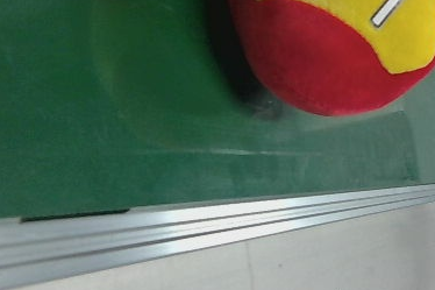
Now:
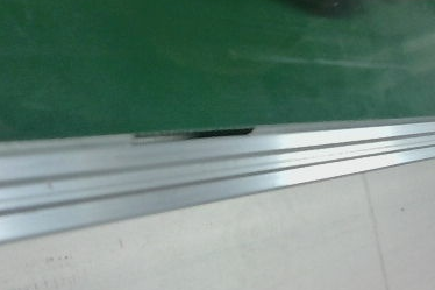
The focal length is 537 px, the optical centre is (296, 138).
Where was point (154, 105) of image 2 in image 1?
[42, 190]
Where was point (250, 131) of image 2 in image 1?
[128, 210]
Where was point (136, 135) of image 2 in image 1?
[26, 217]
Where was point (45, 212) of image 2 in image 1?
out of view
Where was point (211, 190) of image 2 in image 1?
[86, 262]
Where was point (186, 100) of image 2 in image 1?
[71, 185]
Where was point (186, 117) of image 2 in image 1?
[70, 199]
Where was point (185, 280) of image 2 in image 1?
out of view
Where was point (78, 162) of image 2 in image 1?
out of view
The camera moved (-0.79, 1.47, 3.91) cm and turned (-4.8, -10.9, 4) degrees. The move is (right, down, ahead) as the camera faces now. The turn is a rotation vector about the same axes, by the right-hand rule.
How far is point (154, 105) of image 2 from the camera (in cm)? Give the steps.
Match in image 1: (42, 190)
Lens distortion: small
Corrected for the turn = (42, 190) rotated by (4.8, 10.9, -4) degrees = (161, 156)
Parallax in y = 156 − 105 = 51 px
Pixels from centre = 156 − 138 = 18 px
Depth = (focal length × move down − pixels from centre × move ahead) / parallax = (537 × 1.47 − 18 × 3.91) / 51 = (789.39 − 70.38) / 51 = 719.01 / 51 = 14.1 cm
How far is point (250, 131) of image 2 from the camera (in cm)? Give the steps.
Match in image 1: (128, 210)
Lens distortion: small
Corrected for the turn = (128, 210) rotated by (4.8, 10.9, -4) degrees = (240, 170)
Parallax in y = 170 − 131 = 39 px
Pixels from centre = 170 − 138 = 32 px
Depth = (focal length × move down − pixels from centre × move ahead) / parallax = (537 × 1.47 − 32 × 3.91) / 39 = (789.39 − 125.12) / 39 = 664.27 / 39 = 17.0 cm
